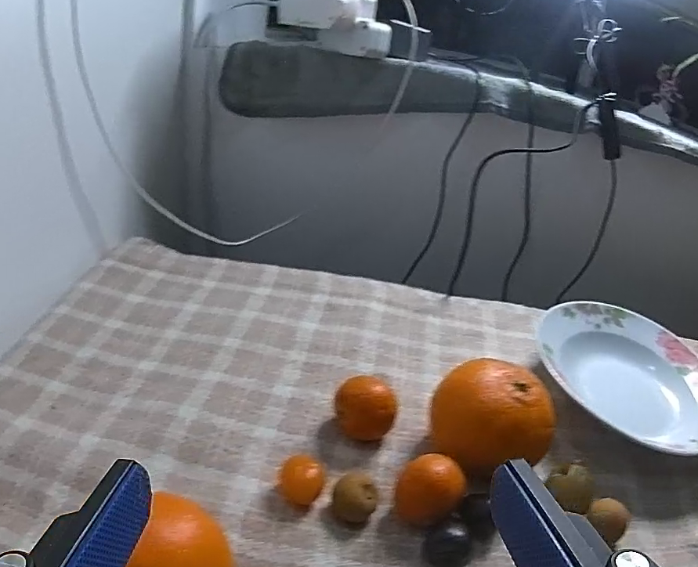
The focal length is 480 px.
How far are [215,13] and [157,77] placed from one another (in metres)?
0.149

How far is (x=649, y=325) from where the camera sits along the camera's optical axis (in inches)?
14.94

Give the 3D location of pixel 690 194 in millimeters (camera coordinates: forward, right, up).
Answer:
(489, 429, 123)

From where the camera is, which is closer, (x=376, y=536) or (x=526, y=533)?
(x=526, y=533)

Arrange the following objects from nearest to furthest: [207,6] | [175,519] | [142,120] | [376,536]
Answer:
[175,519]
[376,536]
[142,120]
[207,6]

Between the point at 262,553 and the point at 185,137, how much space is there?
1.636 ft

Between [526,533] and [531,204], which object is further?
[531,204]

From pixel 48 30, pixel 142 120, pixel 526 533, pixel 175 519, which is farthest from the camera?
pixel 142 120

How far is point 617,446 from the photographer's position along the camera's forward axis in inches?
11.35

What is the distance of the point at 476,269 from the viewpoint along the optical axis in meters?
0.583

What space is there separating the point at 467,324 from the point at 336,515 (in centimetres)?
22.2

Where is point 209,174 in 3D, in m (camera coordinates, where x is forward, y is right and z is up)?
(0.576, -0.172, 0.139)

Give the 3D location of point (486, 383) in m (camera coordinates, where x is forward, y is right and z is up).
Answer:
(0.251, 0.075, -0.053)

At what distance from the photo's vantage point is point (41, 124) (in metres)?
0.299

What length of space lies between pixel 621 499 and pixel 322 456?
0.638 feet

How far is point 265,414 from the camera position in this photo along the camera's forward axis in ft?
0.933

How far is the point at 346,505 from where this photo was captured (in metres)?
0.220

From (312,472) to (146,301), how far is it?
0.727ft

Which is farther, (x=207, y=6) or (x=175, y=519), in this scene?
(x=207, y=6)

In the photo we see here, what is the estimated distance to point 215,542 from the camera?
16.0 centimetres

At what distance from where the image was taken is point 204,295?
0.390 m

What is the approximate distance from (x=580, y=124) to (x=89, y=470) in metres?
0.549

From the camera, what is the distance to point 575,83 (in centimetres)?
52.1
